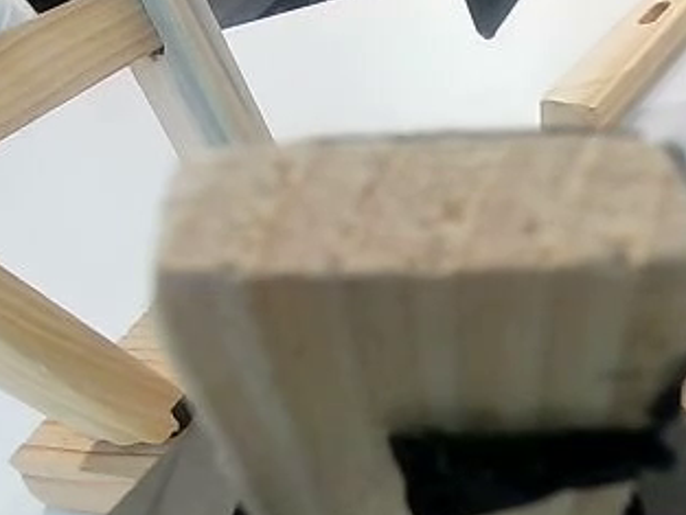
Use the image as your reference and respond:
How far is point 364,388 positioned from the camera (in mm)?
49

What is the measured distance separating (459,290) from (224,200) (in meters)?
0.018

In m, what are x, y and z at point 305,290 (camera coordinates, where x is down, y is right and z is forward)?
(0.002, -0.002, 0.046)

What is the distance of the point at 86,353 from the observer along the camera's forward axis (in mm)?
210

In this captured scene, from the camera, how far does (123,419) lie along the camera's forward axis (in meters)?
0.220

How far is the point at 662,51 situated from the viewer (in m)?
0.355

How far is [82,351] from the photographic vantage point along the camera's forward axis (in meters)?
0.209

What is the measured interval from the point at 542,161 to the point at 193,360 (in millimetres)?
29

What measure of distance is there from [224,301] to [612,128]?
31.7cm

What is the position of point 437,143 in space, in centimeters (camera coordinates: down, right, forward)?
(-0.8, 0.7, 4.9)

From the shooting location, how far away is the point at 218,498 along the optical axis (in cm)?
6.3

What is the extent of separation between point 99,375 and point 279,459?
0.174 meters

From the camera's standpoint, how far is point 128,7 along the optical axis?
25.7 centimetres

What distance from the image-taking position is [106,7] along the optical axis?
0.250 meters

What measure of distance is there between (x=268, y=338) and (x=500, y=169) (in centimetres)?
2.1

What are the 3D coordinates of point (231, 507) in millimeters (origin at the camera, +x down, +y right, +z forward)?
(23, -10, 62)

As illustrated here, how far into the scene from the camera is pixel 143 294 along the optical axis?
36.0 centimetres
